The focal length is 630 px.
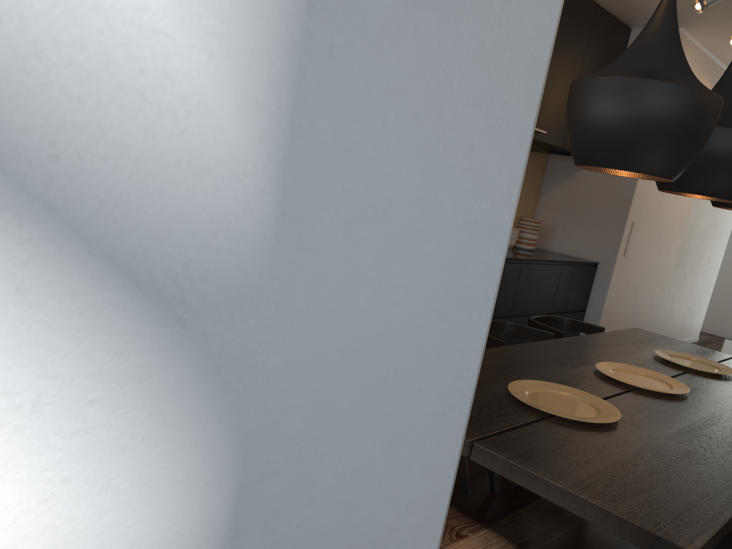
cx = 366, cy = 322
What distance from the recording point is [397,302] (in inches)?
9.5

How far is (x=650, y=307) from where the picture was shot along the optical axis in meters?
6.24

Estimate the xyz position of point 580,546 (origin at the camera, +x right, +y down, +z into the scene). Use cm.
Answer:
(86, 90, 253)

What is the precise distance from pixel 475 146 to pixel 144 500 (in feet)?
0.57

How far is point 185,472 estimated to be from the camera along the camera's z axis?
192 millimetres

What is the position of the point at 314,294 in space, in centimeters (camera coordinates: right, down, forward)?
(-2, -1, 21)

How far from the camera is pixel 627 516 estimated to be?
1.35 m

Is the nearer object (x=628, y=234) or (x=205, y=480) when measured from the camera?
(x=205, y=480)

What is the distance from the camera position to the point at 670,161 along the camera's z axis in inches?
66.7

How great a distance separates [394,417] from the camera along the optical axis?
0.26m

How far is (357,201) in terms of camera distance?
0.21 metres

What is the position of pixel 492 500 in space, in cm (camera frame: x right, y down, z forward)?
(55, 78, 277)

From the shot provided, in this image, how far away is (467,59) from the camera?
0.23 m

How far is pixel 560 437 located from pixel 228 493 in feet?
5.45

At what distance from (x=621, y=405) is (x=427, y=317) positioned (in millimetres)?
2075

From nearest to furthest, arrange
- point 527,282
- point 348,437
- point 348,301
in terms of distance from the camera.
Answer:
point 348,301
point 348,437
point 527,282

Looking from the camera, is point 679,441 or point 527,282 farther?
point 527,282

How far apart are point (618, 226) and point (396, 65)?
5569 mm

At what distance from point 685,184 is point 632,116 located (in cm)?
74

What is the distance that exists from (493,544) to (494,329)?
1.18 m

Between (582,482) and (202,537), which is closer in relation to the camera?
(202,537)

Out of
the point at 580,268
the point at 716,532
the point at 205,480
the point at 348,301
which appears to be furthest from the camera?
the point at 580,268

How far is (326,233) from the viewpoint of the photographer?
8.1 inches
